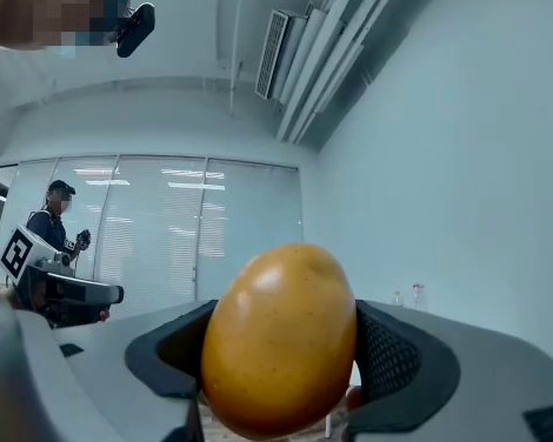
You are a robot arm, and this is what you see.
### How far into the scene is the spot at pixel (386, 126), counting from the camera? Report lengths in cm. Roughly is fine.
That's 130 centimetres.

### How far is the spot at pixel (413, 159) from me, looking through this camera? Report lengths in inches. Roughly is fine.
Roughly 41 inches from the viewpoint.

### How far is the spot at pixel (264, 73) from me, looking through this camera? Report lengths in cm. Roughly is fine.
175 centimetres from the camera.

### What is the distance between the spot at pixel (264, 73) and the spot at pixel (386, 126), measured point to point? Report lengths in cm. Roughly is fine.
Roughly 153 centimetres.

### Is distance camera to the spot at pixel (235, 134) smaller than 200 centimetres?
no

